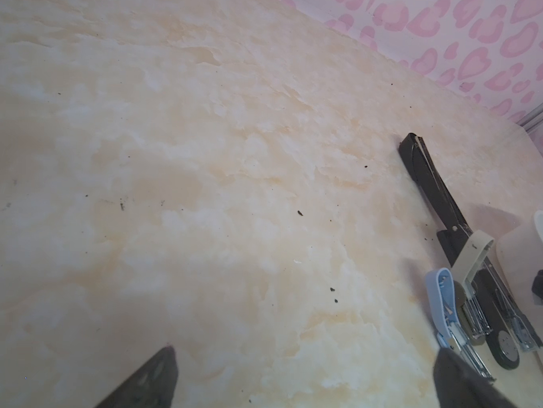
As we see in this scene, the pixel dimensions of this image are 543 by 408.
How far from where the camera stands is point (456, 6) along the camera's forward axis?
0.500m

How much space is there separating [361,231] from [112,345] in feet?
0.744

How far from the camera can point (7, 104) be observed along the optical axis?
22.2 centimetres

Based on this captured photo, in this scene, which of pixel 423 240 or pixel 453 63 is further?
pixel 453 63

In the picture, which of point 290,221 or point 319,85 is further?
point 319,85

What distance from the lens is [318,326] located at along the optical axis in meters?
0.215

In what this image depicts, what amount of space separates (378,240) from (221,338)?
0.608 ft

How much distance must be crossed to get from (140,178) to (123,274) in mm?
73

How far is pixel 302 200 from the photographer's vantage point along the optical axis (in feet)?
0.896

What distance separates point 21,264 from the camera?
176 millimetres

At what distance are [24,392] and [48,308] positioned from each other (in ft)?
0.127

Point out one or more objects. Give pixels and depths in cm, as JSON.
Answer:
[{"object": "long black stapler", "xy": [433, 189], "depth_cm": 33.4}]

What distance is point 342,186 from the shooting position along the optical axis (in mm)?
304

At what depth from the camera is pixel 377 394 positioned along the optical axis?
202 mm

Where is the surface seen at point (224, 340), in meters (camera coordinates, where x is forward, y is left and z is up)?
(0.189, 0.031, -0.088)

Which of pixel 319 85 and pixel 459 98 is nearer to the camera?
pixel 319 85

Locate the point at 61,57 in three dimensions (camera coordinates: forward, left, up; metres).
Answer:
(0.258, 0.180, 0.118)

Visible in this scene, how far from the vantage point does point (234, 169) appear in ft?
0.863
